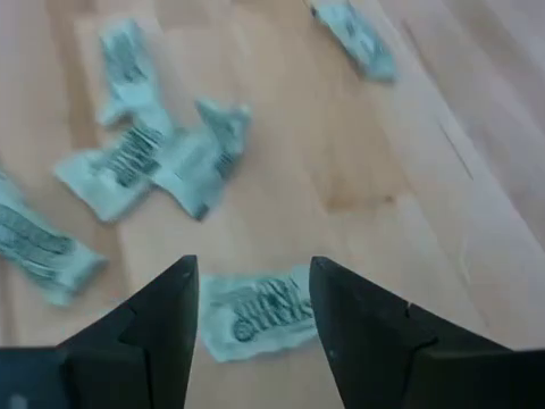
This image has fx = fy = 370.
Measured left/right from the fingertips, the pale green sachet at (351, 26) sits 6 centimeters right.
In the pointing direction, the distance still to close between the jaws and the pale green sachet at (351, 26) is 12 centimeters.
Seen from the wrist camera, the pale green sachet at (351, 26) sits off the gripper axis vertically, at 8 centimeters up.
